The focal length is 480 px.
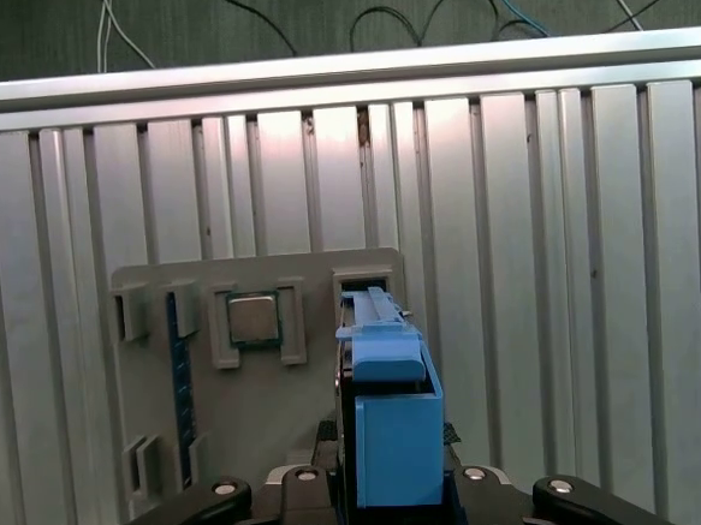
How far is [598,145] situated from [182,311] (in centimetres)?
31.3

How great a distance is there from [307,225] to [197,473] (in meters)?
0.188

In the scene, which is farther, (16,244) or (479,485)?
(16,244)

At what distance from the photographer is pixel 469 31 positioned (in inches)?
45.34

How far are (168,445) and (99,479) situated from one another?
65mm

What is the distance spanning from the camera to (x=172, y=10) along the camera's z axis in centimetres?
116.3

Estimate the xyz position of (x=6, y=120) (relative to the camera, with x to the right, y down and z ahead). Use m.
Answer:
(-0.250, -0.103, 0.343)

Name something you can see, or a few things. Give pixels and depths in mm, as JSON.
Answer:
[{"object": "blue bracket", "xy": [392, 429], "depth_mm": 113}]

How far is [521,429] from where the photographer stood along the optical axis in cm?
34.9

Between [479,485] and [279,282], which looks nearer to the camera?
[479,485]

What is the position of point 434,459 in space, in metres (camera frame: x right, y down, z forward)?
(0.020, 0.047, 0.114)

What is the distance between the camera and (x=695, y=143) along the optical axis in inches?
13.38

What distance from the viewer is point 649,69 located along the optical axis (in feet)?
1.094

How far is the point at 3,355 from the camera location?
35.2cm

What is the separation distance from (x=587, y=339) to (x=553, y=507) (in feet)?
0.891

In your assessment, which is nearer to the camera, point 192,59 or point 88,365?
point 88,365

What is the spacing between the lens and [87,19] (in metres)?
1.172

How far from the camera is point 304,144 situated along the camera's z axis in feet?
1.136
